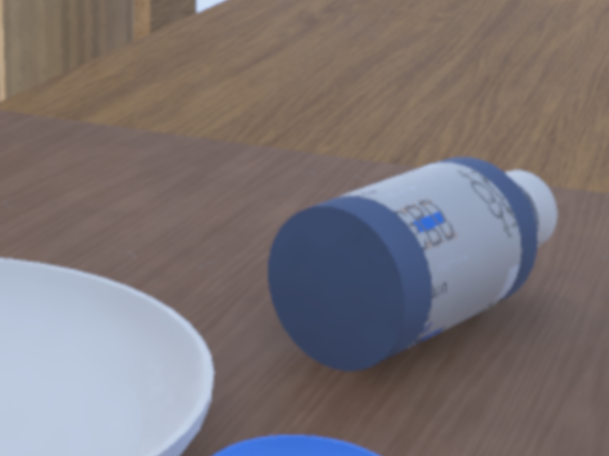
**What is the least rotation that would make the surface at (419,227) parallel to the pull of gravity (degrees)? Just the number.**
49

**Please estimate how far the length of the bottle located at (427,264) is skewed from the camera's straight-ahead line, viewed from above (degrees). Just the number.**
37

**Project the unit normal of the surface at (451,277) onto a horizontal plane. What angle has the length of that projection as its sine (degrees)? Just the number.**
81

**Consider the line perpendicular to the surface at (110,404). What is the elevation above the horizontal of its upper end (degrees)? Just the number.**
90

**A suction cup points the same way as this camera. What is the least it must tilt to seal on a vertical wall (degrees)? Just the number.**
19

